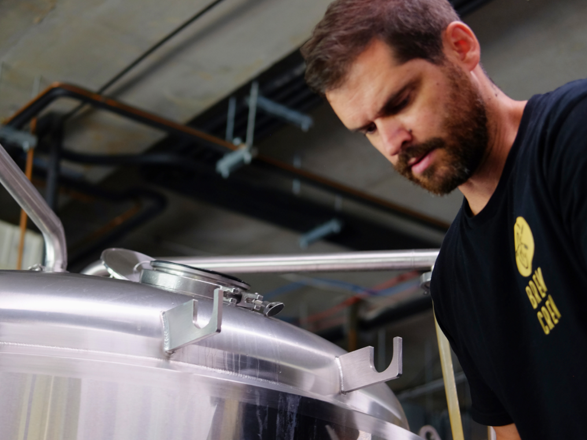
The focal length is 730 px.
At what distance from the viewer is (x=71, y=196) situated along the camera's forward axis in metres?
4.13

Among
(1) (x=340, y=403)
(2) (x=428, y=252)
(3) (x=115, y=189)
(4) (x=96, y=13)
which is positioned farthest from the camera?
(3) (x=115, y=189)

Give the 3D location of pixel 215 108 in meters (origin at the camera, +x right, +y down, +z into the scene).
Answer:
(-0.37, -0.53, 3.46)

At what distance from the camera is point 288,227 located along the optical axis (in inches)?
164

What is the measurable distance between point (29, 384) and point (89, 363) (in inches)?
2.9

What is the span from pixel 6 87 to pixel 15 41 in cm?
37

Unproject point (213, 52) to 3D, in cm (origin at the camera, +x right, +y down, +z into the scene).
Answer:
(-33, -69, 300)

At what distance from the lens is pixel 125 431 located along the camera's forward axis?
0.87 metres

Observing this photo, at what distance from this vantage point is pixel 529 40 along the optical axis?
2776 millimetres

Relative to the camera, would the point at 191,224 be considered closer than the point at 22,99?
No

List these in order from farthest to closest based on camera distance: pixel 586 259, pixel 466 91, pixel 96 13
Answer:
pixel 96 13 > pixel 466 91 > pixel 586 259

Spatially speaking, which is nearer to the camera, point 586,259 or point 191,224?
point 586,259

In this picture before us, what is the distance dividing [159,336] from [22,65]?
99.1 inches

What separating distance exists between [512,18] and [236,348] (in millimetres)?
2155

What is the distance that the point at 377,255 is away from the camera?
1.33 m

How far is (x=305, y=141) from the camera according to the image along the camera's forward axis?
3.72 meters

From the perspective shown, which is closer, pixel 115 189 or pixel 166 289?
pixel 166 289

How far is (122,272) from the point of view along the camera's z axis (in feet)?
4.16

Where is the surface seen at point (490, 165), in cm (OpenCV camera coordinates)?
(23, -6, 86)

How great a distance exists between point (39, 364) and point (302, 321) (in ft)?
16.9

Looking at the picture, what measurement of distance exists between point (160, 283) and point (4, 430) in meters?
0.35

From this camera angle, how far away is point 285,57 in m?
3.08

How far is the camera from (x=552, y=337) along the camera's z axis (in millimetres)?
769
